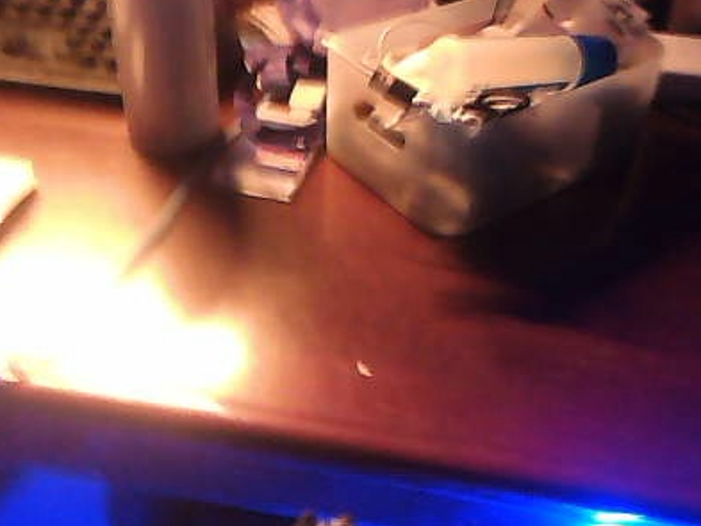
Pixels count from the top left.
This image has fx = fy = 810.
Q: depth from camera for the surface at [9, 430]
(A) 43.4 centimetres (B) 29.5 centimetres
A: A
Q: From this vantage point, how far off is the surface at [218, 282]?
(A) 142.6 centimetres (B) 48.2 centimetres (C) 82.9 centimetres (D) 28.0 centimetres
A: B
Q: Please determine how far apart the surface at [34, 485] and the surface at [77, 418] are.
(A) 95.1 centimetres (B) 150.5 centimetres (C) 238.0 centimetres
A: A
Q: In this image, is the surface at [154, 257] over 120 centimetres away from the camera?
(A) No (B) Yes
A: A
Q: Camera-to-surface at [313, 11] range?
(A) 65.4 centimetres (B) 36.6 centimetres
A: A
Q: What distance separates the surface at [77, 418] from the camera?
(A) 42.1 centimetres (B) 5.2 centimetres (C) 10.4 centimetres (D) 20.9 centimetres
A: A
Q: Judge whether the surface at [34, 485] lies more than 50 centimetres away from the camera.
(A) No (B) Yes
A: B
